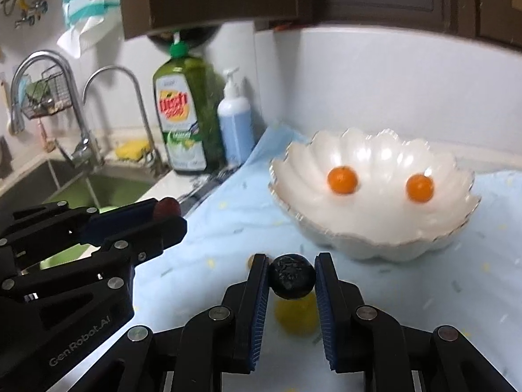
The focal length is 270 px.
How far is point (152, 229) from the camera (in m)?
0.130
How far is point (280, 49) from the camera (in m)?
0.438
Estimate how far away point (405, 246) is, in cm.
23.6
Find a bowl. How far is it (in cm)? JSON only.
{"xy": [399, 250], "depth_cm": 24.6}
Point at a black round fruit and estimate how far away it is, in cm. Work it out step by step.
Pixel: (291, 276)
Endpoints: (291, 253), (291, 300)
Apparent span = 300 - 253 = 47 px
True span ≈ 2.1 cm
Distance from the camera = focal length * true span / apparent span = 270 * 2.1 / 47 = 12.1 cm
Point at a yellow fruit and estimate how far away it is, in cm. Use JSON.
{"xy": [295, 315], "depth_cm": 21.5}
